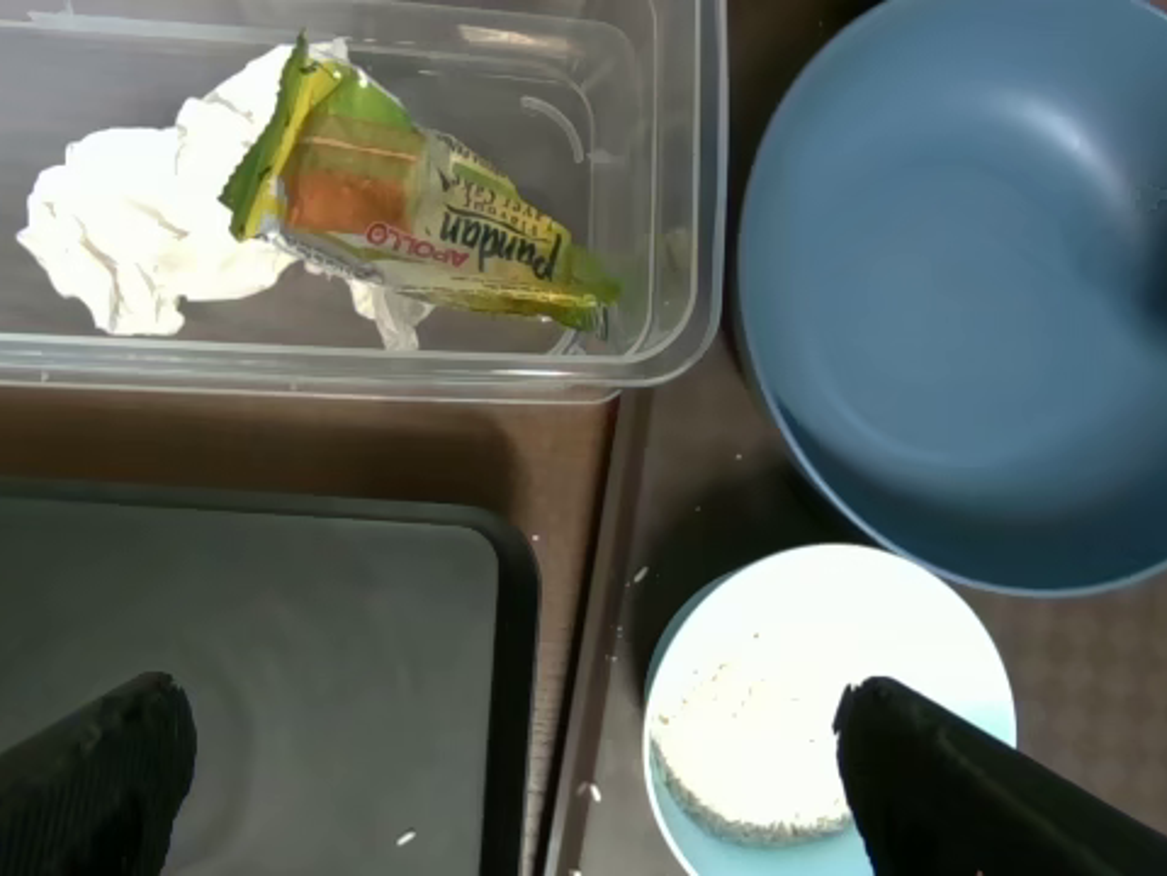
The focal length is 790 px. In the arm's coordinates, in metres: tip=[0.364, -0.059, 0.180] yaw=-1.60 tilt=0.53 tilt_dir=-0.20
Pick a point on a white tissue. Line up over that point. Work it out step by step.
White tissue: pixel (137, 251)
Spot straight below the gripper: (455, 567)
Error right in the image: about -0.102 m
Error up in the image: about 0.100 m
Image right, in the arm's axes = (cos(yaw), sin(yaw)) = (cos(-1.60), sin(-1.60)) = (-0.029, -1.000)
Image up, in the arm's axes = (-sin(yaw), cos(yaw)) = (1.000, -0.029)
Move = error right * image right + error up * image up = -0.102 * (-0.029, -1.000) + 0.100 * (1.000, -0.029) = (0.103, 0.099) m
New position = tip + move = (0.364, -0.059) + (0.103, 0.099) = (0.467, 0.040) m
Distance to move = sqrt(0.103^2 + 0.099^2) = 0.143 m
Already lined up (within 0.02 m)? 0.143 >= 0.02, so no
